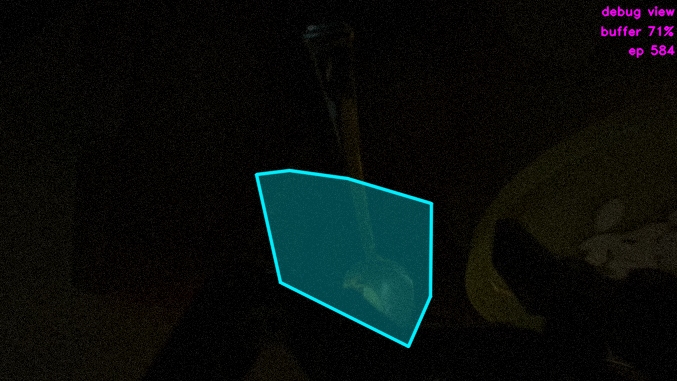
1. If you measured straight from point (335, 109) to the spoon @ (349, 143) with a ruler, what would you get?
15 mm.
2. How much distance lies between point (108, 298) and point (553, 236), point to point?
274 mm.
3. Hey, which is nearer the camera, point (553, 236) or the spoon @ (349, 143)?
The spoon @ (349, 143).
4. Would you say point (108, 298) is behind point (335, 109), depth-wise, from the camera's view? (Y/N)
Y.
